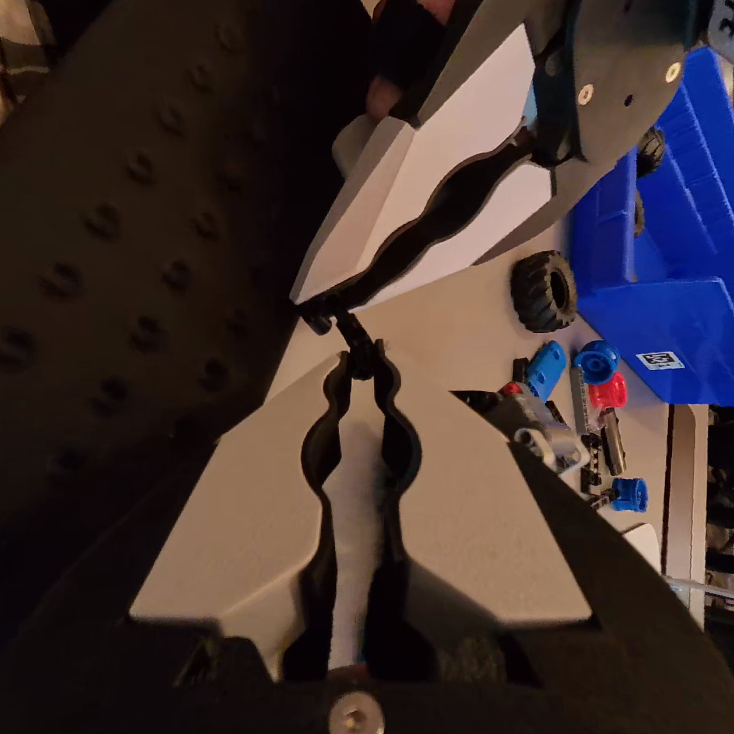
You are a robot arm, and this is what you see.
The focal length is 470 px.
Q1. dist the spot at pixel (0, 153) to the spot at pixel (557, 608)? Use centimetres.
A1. The distance is about 16 cm.

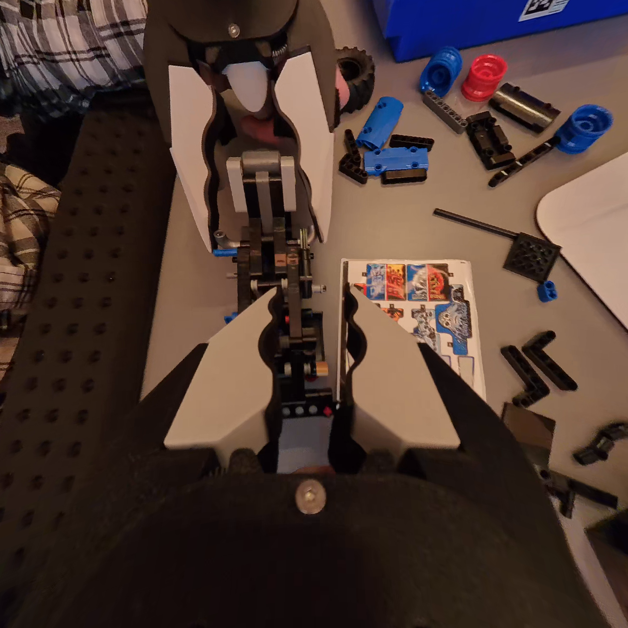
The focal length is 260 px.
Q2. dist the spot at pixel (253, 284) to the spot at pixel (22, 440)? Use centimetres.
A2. The distance is about 20 cm.

